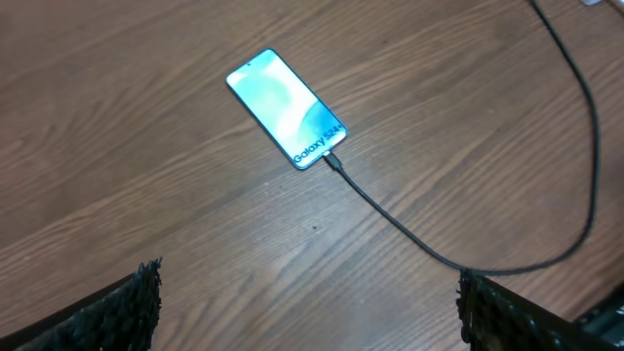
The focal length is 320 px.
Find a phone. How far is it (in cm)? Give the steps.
Location: (306, 131)
Opposite edges: (262, 126), (308, 88)
Size in pixels = sqrt((308 - 262)^2 + (126 - 88)^2) = 60 px
Actual size: about 7.3 cm
Distance = focal length * actual size / size in pixels = 320 * 7.3 / 60 = 38.9 cm
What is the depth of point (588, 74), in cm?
40.0
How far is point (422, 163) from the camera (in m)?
0.370
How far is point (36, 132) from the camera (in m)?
0.388
